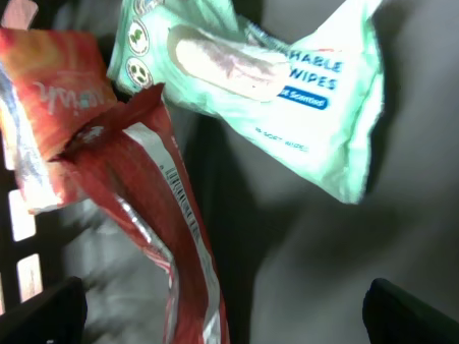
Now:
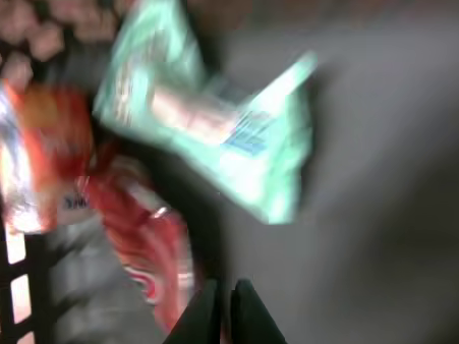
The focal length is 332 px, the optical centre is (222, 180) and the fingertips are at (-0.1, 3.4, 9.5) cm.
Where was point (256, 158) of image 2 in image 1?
[327, 110]
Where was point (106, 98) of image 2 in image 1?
[122, 46]
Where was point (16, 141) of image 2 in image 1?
[10, 95]
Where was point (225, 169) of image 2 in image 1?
[282, 129]
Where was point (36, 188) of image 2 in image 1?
[42, 154]
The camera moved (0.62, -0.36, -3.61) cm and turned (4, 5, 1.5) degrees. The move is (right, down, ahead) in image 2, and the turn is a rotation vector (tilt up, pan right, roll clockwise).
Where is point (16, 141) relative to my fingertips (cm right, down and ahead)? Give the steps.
Match in image 1: (10, 95)
Lens distortion: small
With the camera's turn undone = (10, 95) rotated by (-4, -5, -1.5) degrees = (-32, 121)
Disparity in x = -32 - 16 = -48 px
Pixels from centre = -32 - 222 = -254 px
Depth = (focal length × move right - pixels from centre × move ahead) / disparity = (332 × 0.62 - (-254) × (-3.61)) / (-48) = (205.84 - 916.94) / (-48) = -711.1 / (-48) = 14.8 cm
Right of the camera = (x - centre x) × depth / focal length = (16 - 222) × 14.8 / 332 = -9.2 cm
Down from the camera = (y - centre y) × depth / focal length = (141 - 180) × 14.8 / 332 = -1.7 cm
Offset = (right, down, depth) - fingertips = (-9.2, -1.7, 14.8) - (-0.1, 3.4, 9.5) = (-9.1, -5.1, 5.3) cm
Between the fingers? no
